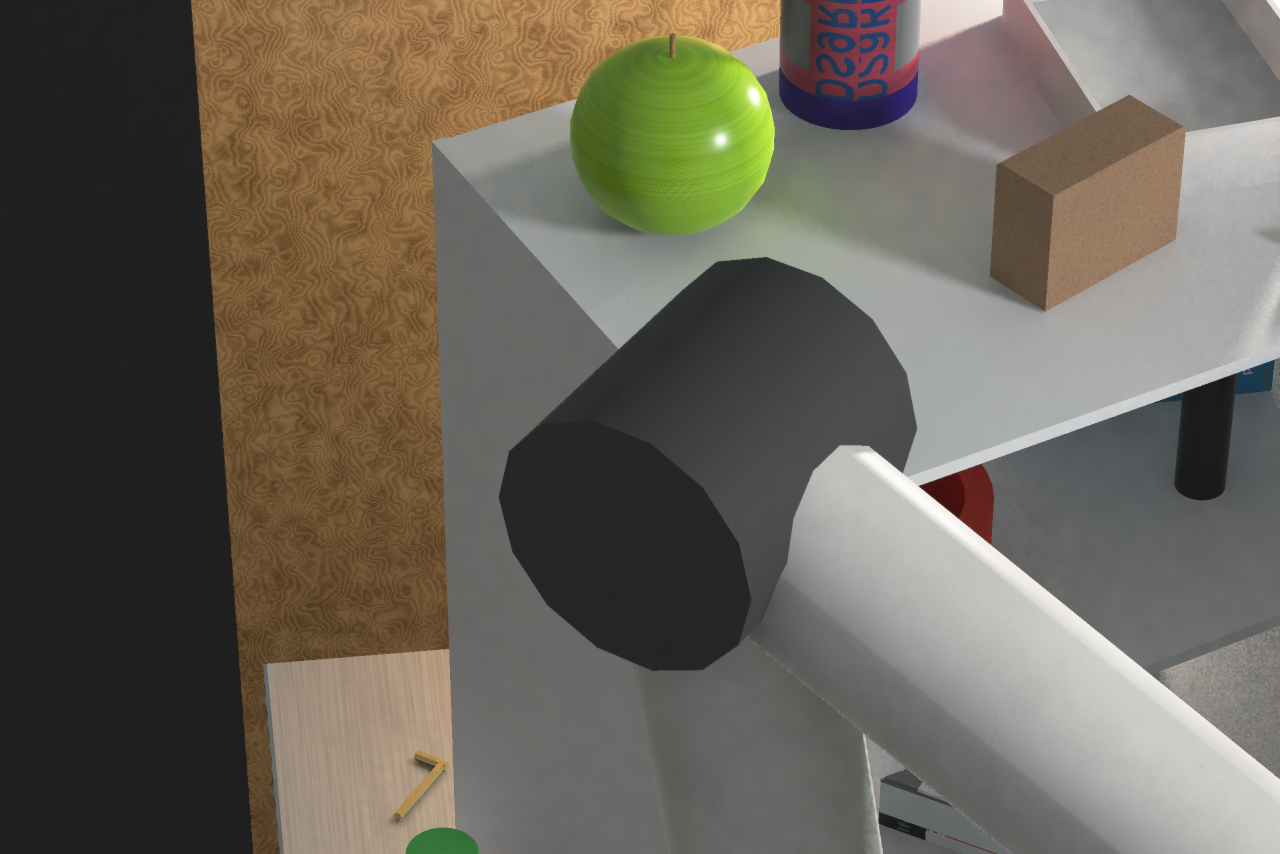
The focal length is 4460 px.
| depth reading for point [702, 235] | 180 centimeters |
| the cylinder located at [1205, 439] depth estimate | 188 centimeters |
| point [607, 280] camera distance | 178 centimeters |
| farther one between the hex key located at [425, 783] and the box located at [1086, 202] | the hex key |
| point [502, 762]/point [389, 648] farther from lens | point [389, 648] |
| estimated 3D distance, the box located at [1086, 202] to the hex key located at [425, 783] | 59 centimeters |
